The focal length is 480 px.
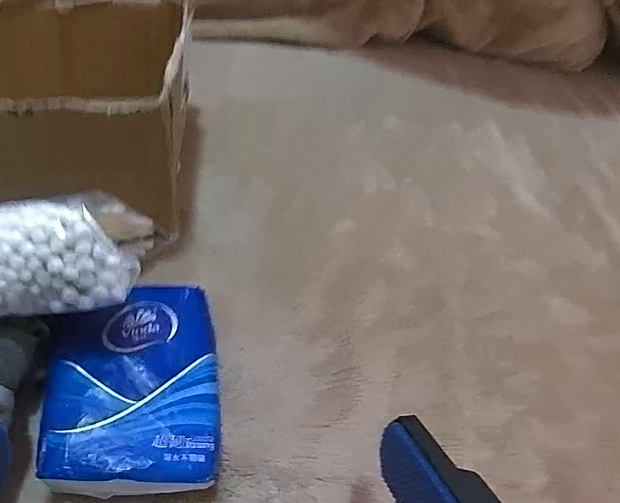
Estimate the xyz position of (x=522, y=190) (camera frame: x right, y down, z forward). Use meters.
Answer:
(0.133, -0.038, 0.275)

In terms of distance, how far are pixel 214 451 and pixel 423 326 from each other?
10.2 centimetres

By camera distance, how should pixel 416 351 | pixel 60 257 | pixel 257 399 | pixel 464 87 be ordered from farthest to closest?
1. pixel 464 87
2. pixel 416 351
3. pixel 257 399
4. pixel 60 257

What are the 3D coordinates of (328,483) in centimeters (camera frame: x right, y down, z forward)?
(0.9, 7.7, 14.8)

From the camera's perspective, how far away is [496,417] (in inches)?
6.85

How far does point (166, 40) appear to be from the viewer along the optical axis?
239 mm

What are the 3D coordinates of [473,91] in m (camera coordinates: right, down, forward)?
(0.136, -0.127, 0.358)

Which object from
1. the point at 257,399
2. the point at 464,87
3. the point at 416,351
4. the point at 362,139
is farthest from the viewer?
the point at 464,87

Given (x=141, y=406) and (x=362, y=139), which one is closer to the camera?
(x=141, y=406)

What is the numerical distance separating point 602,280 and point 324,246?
16.6cm

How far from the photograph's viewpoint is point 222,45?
345 mm

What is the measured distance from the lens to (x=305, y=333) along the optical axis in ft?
0.601

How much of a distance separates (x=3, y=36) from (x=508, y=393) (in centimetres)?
31.3

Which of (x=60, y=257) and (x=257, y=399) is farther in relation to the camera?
(x=257, y=399)

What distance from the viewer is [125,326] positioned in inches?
5.90

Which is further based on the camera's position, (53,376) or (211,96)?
(211,96)

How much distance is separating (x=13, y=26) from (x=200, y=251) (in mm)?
174

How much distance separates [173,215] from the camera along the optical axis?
189mm

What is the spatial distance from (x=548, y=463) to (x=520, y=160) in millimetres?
200

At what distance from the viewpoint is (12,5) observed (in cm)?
20.4

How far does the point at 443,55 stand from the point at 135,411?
39.3cm

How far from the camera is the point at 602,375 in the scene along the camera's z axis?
19.7 cm

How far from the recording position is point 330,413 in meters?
0.164
